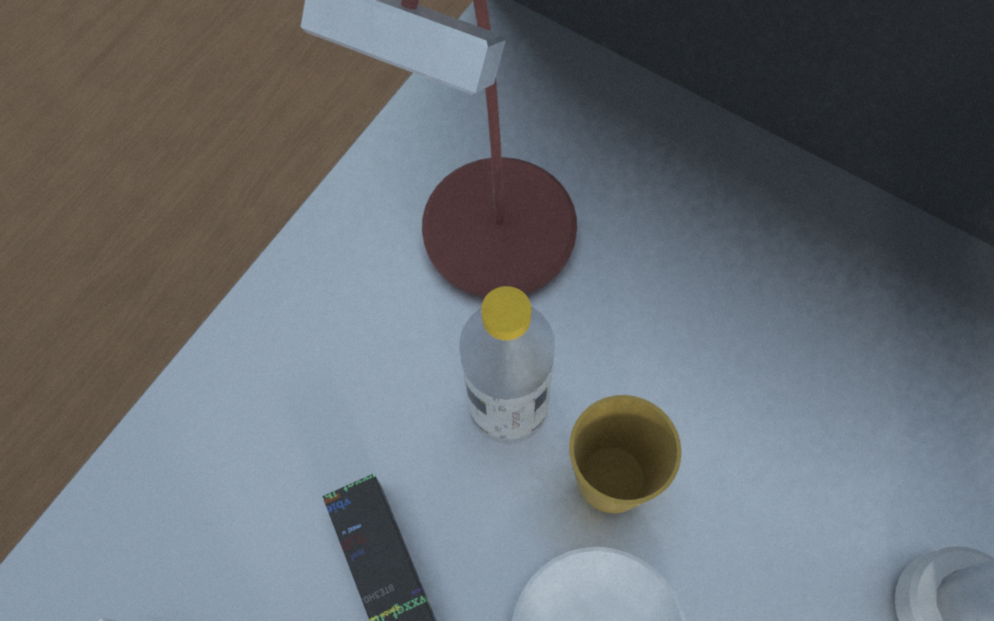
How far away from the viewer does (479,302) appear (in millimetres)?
772

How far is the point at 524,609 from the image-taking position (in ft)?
2.165

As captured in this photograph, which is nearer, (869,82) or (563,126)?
(869,82)

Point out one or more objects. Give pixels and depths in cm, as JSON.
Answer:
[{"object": "cup", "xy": [623, 452], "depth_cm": 71.7}]

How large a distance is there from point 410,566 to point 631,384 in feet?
0.740

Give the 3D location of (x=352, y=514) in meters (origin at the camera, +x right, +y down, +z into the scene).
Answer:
(-0.103, 0.145, 0.664)

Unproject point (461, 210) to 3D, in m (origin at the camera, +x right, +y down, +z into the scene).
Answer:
(-0.030, -0.084, 0.785)

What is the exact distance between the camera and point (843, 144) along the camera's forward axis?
2.588 ft

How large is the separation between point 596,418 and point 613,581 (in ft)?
0.403

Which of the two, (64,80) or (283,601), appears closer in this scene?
(283,601)

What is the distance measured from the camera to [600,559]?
2.209ft

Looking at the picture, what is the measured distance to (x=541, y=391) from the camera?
635 millimetres

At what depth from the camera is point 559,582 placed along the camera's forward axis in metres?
0.674

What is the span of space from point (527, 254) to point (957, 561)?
0.388m

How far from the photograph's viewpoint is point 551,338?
0.608 m

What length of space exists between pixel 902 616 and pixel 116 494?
0.585 metres

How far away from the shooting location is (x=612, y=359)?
751 mm

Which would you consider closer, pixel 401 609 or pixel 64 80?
pixel 401 609
